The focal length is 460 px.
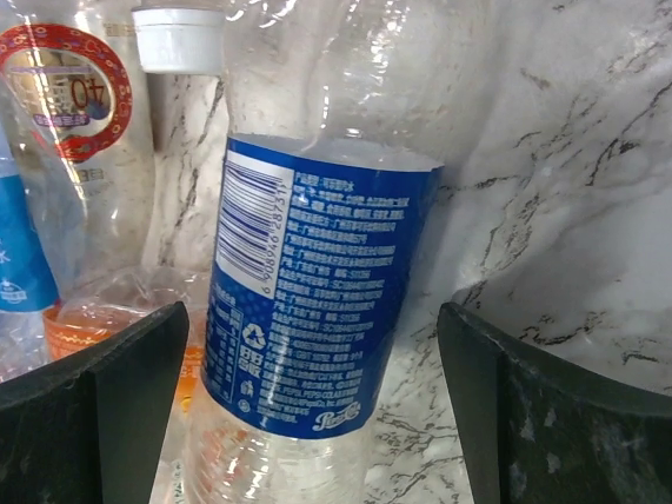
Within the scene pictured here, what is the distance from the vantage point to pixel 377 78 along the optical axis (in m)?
0.147

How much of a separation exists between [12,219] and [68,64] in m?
0.084

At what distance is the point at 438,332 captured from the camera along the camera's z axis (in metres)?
0.154

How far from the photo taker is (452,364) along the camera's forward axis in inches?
5.24

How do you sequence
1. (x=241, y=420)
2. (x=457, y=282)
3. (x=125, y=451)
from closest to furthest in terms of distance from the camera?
(x=125, y=451)
(x=241, y=420)
(x=457, y=282)

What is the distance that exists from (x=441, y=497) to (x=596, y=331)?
0.086 metres

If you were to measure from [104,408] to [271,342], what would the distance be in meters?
0.040

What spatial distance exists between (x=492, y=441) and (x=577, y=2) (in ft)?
0.359

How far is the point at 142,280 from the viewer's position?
0.632ft

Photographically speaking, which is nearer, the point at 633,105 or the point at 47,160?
the point at 633,105

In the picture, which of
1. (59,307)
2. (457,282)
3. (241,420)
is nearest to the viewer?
(241,420)

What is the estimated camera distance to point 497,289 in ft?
0.471

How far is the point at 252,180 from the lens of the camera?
0.351 feet

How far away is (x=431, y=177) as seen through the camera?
0.370 ft

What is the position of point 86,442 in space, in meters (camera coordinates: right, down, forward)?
(-0.049, 0.037, 0.088)

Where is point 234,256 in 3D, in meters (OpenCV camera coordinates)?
(-0.026, 0.001, 0.116)

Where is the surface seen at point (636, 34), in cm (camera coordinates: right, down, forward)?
(7.3, -5.3, 11.3)

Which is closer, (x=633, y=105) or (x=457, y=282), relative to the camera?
(x=633, y=105)

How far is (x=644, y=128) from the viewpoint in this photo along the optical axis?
11.6 centimetres

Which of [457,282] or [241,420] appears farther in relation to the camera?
[457,282]

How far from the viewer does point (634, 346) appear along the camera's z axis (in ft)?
0.421

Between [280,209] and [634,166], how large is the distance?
3.61 inches

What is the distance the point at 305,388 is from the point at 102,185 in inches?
4.27
